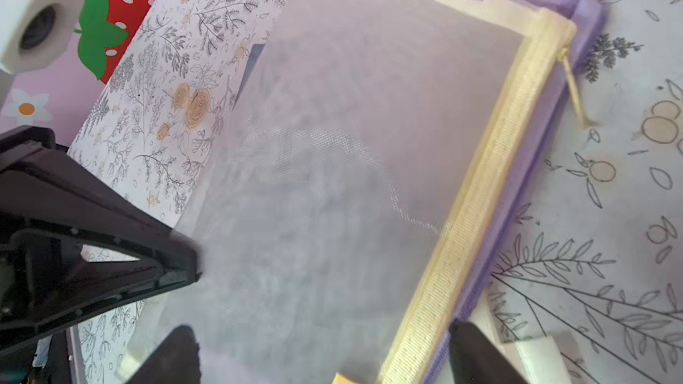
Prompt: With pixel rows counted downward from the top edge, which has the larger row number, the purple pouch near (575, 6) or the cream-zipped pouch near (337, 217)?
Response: the cream-zipped pouch

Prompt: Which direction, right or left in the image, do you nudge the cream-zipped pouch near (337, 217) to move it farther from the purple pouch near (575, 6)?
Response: left

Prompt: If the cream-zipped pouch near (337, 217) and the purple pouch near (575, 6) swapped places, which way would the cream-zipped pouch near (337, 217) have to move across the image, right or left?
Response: right

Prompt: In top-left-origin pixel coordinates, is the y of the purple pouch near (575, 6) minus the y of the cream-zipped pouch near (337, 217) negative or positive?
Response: negative

